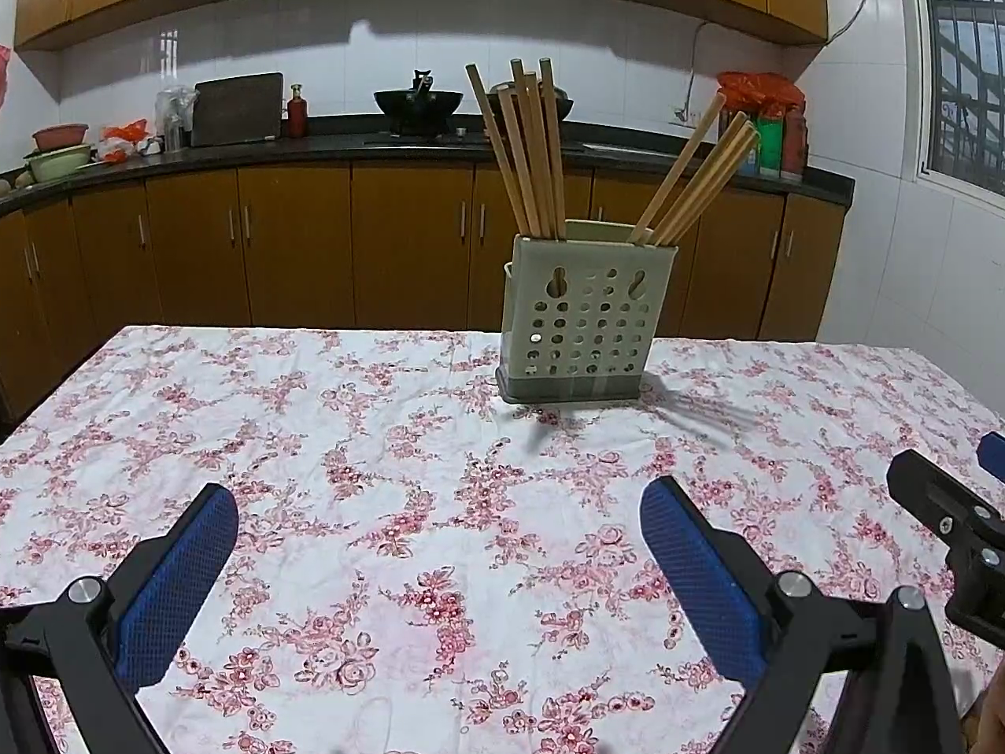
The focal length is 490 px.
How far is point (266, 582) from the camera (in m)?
0.237
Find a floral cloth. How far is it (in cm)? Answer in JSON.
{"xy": [443, 641], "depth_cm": 21.1}
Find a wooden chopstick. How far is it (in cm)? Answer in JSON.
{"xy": [518, 201], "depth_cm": 33.2}
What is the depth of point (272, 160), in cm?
140.9
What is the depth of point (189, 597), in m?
0.082
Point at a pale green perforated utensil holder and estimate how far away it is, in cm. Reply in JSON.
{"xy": [583, 301], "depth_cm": 37.2}
